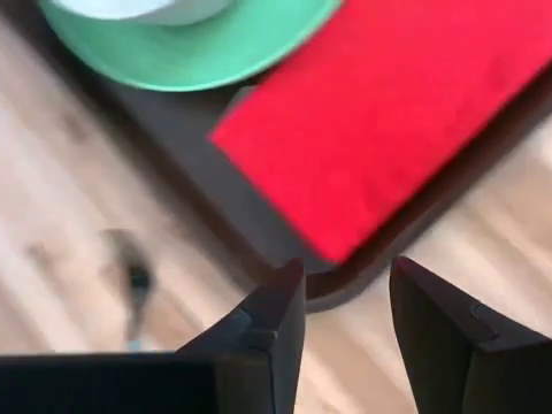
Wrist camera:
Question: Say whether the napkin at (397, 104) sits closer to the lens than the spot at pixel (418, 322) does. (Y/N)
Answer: N

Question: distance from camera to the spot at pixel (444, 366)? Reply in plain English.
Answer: The distance from the camera to the spot at pixel (444, 366) comes out to 6.6 cm.

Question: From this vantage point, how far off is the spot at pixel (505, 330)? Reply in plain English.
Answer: The distance from the camera to the spot at pixel (505, 330) is 5.9 cm.

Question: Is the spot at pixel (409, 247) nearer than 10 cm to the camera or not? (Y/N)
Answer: N

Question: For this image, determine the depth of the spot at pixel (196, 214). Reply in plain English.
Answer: Along the camera's viewing axis, the spot at pixel (196, 214) is 28.7 cm out.

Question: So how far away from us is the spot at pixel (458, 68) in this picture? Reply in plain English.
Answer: The spot at pixel (458, 68) lies at roughly 21.7 cm from the camera.

